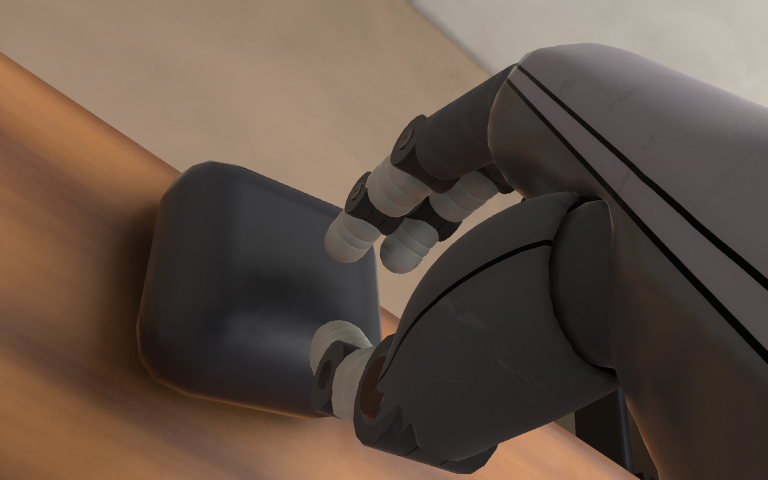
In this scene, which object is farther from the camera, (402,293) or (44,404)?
(402,293)

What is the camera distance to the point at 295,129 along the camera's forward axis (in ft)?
5.359

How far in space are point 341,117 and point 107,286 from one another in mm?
1623

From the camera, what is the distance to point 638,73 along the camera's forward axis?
92 mm

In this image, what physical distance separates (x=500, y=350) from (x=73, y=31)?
1501 mm

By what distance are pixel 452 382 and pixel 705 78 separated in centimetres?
283.8

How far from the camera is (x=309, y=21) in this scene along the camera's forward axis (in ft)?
6.456

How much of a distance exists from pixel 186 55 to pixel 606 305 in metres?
1.602

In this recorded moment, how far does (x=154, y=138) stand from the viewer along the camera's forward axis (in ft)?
4.326

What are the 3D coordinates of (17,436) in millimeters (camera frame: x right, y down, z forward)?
(-103, 55, 175)

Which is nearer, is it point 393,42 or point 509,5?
point 393,42

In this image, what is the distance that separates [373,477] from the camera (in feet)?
0.795

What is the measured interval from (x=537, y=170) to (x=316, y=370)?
0.078 metres

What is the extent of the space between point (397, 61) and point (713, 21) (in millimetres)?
1240

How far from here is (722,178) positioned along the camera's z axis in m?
0.062

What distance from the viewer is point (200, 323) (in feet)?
0.604

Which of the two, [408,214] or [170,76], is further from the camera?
[170,76]

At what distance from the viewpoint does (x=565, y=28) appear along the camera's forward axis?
2.492m

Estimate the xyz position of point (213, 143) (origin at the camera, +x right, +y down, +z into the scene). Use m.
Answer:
(-0.389, -0.220, 1.419)

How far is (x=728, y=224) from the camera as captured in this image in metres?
0.058

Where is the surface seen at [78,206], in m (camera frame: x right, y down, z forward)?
(-0.111, -0.012, 0.225)

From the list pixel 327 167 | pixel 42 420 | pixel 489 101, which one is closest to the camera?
pixel 489 101

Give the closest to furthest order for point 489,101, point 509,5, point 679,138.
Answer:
1. point 679,138
2. point 489,101
3. point 509,5
